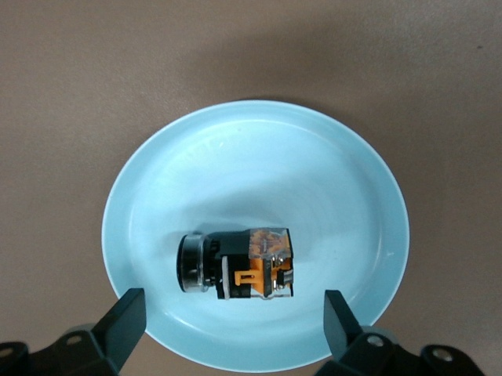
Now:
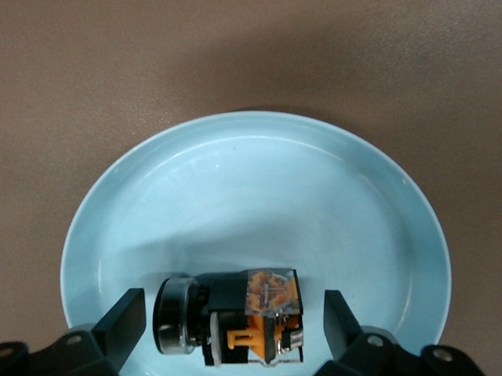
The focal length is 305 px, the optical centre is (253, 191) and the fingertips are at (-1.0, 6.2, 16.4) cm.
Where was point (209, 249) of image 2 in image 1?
[218, 211]
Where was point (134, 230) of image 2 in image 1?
[158, 196]
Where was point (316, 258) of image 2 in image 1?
[305, 219]
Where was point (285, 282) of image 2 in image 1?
[280, 237]
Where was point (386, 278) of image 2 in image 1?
[360, 236]
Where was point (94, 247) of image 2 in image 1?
[127, 210]
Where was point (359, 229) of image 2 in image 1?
[340, 196]
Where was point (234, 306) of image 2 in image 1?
[240, 252]
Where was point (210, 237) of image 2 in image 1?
[220, 202]
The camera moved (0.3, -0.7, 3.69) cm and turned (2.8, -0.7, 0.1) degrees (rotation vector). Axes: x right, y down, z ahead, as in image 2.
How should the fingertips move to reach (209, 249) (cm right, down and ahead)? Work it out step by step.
In image 1: (218, 211)
Lens distortion: small
With the camera's turn undone = (218, 211) rotated by (-2.8, 0.7, -0.1) degrees = (222, 226)
Parallax in y = 226 - 249 = -23 px
Pixels from centre = 226 - 191 = 35 px
Depth = (focal length · move down - pixels from centre · move ahead) / parallax = (305 · (-0.7) - 35 · 3.69) / (-23) = (-213.5 - 129.15) / (-23) = -342.65 / (-23) = 14.9 cm
Right of the camera = (x - centre x) · depth / focal length = (209 - 253) · 14.9 / 305 = -2.1 cm
Down from the camera = (y - centre y) · depth / focal length = (249 - 191) · 14.9 / 305 = 2.8 cm
From the fingertips = (right, down, depth) - fingertips = (-2.1, 2.8, 14.9) - (-1.0, 6.2, 16.4) = (-1.1, -3.4, -1.5) cm
Would the fingertips close on that exact spot? no
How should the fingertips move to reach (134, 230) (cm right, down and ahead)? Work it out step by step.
In image 1: (158, 196)
Lens distortion: small
With the camera's turn undone = (158, 196) rotated by (-2.8, 0.7, -0.1) degrees = (162, 211)
Parallax in x = 162 - 134 = 28 px
Pixels from centre = 162 - 253 = -91 px
Depth = (focal length · move right - pixels from centre · move ahead) / parallax = (305 · 0.3 - (-91) · 3.69) / 28 = (91.5 - (-335.79)) / 28 = 427.29 / 28 = 15.3 cm
Right of the camera = (x - centre x) · depth / focal length = (134 - 253) · 15.3 / 305 = -6.0 cm
Down from the camera = (y - centre y) · depth / focal length = (230 - 191) · 15.3 / 305 = 2.0 cm
From the fingertips = (right, down, depth) - fingertips = (-6.0, 2.0, 15.3) - (-1.0, 6.2, 16.4) = (-5.0, -4.2, -1.1) cm
Would the fingertips close on that exact spot? no
